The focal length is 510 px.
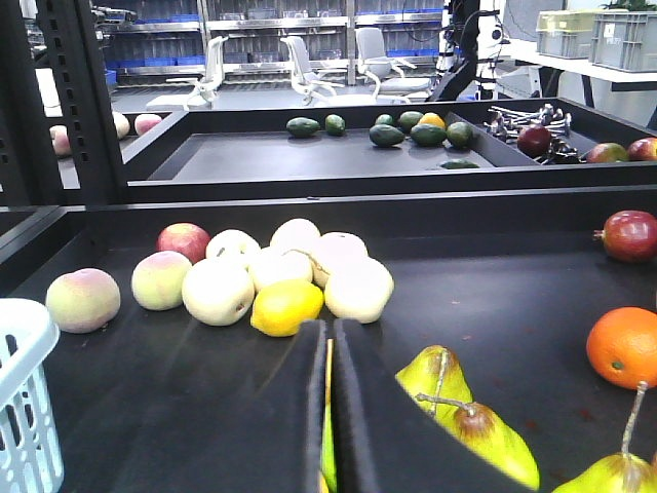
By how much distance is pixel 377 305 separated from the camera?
0.599 m

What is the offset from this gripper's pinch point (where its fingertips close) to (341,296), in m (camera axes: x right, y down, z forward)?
(0.017, 0.047, 0.479)

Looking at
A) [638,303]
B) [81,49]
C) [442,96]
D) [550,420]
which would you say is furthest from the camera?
[442,96]

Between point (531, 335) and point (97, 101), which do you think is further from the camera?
point (97, 101)

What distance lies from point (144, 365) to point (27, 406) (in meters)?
0.199

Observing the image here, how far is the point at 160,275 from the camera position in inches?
25.58

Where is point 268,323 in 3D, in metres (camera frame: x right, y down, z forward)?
(-0.067, 0.105, 0.583)

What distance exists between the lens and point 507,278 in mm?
719

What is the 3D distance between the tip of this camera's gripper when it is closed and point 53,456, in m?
0.380

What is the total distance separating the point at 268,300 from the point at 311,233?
0.172 meters

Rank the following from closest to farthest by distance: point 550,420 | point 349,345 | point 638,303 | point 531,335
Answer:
point 349,345
point 550,420
point 531,335
point 638,303

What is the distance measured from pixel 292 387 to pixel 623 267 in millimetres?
783

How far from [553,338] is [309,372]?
1.872 feet

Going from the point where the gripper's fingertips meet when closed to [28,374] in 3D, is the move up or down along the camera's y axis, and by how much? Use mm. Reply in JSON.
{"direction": "down", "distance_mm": 64}

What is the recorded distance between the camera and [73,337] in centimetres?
62.3

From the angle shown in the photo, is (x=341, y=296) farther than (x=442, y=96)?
No

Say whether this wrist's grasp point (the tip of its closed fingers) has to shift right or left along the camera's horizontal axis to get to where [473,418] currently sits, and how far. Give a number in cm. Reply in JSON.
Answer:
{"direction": "right", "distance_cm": 10.4}

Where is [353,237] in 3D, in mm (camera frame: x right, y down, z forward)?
(37, 9, 705)

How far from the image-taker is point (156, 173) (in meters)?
1.202

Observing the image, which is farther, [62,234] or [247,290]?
[62,234]

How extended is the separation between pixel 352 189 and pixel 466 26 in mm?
1697

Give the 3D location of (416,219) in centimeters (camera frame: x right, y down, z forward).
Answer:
(14.9, -2.0, 84.6)

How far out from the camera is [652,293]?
67.1 centimetres

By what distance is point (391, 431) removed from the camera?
7.3 cm

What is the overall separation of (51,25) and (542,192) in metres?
0.794

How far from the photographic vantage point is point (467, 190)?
0.936 m

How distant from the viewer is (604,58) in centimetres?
230.9
